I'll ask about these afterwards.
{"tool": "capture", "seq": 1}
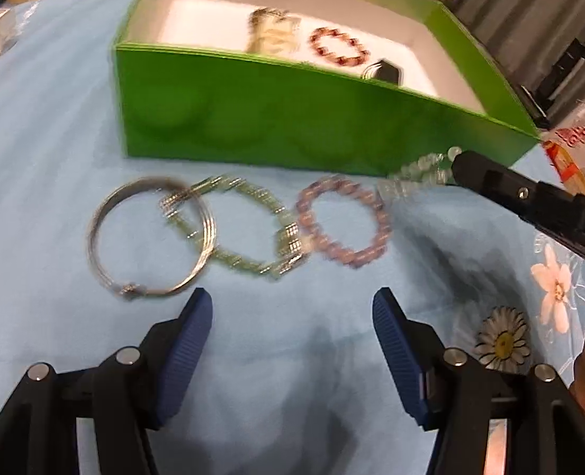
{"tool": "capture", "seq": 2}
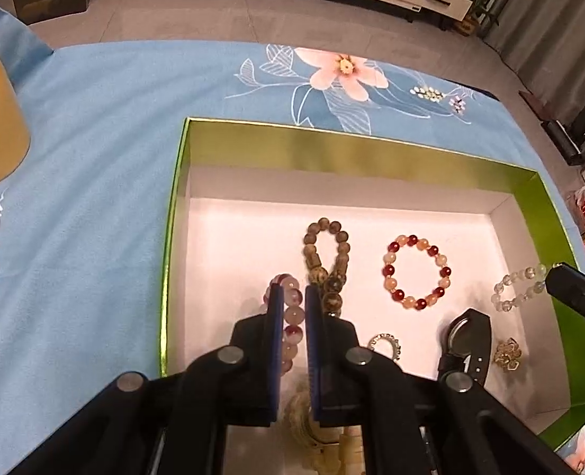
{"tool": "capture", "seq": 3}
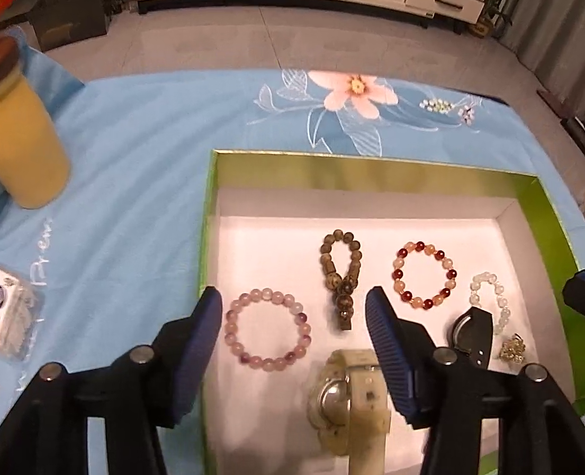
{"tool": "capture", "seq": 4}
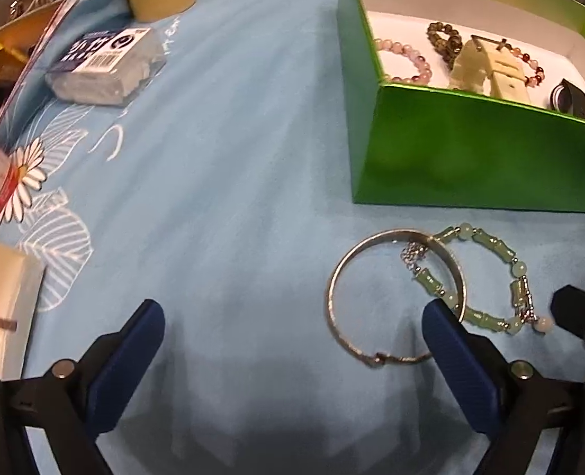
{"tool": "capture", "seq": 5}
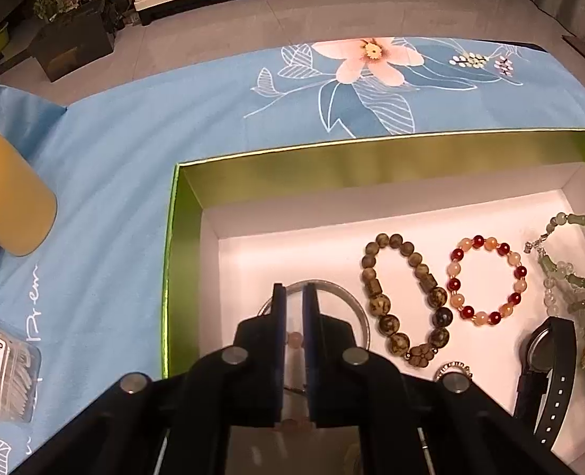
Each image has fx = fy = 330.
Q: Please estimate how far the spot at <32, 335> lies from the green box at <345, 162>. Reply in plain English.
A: Somewhere around 233 millimeters.
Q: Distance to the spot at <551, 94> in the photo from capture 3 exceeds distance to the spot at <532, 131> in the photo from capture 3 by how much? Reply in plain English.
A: The gap is 281 millimeters.
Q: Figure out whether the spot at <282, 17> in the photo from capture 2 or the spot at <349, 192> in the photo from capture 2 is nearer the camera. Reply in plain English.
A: It looks like the spot at <349, 192> in the photo from capture 2 is nearer.
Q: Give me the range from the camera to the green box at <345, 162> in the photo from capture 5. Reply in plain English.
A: Somewhere near 143 millimeters.
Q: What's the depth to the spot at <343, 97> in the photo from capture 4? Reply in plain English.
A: Looks like 182 millimeters.
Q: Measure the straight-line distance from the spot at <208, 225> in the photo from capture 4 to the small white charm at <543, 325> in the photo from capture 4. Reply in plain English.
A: Straight line: 173 millimeters.
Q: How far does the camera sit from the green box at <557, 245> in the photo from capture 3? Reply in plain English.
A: Maybe 206 millimeters.
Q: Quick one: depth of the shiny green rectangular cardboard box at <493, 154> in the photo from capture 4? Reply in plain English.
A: Maybe 109 millimeters.
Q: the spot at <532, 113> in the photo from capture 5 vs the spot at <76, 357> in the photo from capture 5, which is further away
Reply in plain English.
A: The spot at <532, 113> in the photo from capture 5 is further away.
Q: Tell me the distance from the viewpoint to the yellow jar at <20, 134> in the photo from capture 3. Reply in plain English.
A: The yellow jar at <20, 134> in the photo from capture 3 sits about 168 millimeters away.
